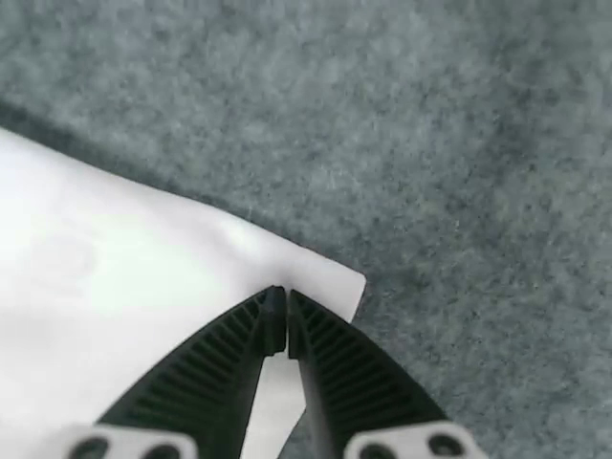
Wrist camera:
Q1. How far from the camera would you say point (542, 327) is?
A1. 14.3 centimeters

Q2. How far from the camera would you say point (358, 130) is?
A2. 11.9 centimeters

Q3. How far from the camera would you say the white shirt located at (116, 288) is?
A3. 11.8 centimeters

